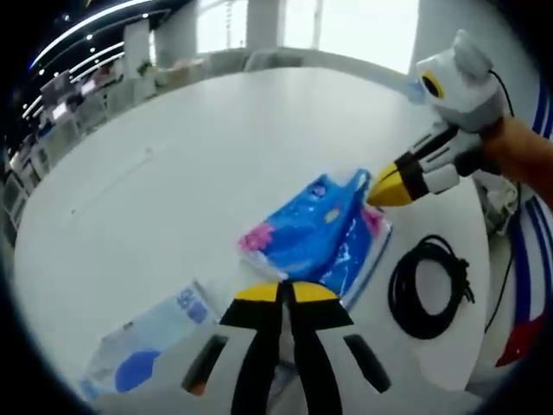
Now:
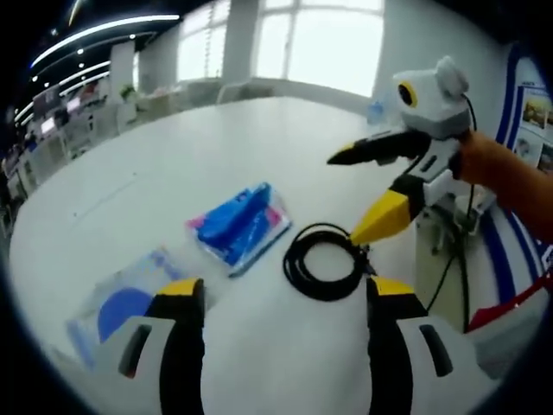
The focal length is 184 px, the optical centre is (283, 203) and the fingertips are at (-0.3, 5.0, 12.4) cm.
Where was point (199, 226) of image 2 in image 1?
[264, 246]
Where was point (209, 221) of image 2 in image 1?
[280, 236]
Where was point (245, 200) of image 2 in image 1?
[331, 195]
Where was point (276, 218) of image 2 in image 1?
[374, 224]
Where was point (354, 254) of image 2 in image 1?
[451, 271]
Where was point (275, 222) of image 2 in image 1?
[375, 231]
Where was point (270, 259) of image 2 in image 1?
[374, 289]
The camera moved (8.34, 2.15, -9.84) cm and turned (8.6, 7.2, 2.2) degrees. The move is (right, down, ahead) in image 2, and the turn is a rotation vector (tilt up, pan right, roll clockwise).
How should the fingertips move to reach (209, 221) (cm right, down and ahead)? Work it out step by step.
Match in image 1: (280, 236)
Lens distortion: too large to triangulate
Depth by eye ≈ 24.1 cm
Right of the camera ≈ -10.4 cm
Down from the camera ≈ 2.6 cm
Offset = (right, down, depth) - fingertips = (-10.4, 2.6, 24.1) - (-0.3, 5.0, 12.4) = (-10.1, -2.4, 11.7) cm
Between the fingers? no
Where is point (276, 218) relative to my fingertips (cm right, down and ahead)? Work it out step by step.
Match in image 1: (374, 224)
Lens distortion: too large to triangulate
Depth by eye ≈ 27.4 cm
Right of the camera ≈ -1.2 cm
Down from the camera ≈ 2.3 cm
Offset = (right, down, depth) - fingertips = (-1.2, 2.3, 27.4) - (-0.3, 5.0, 12.4) = (-0.9, -2.7, 15.0) cm
Between the fingers? no
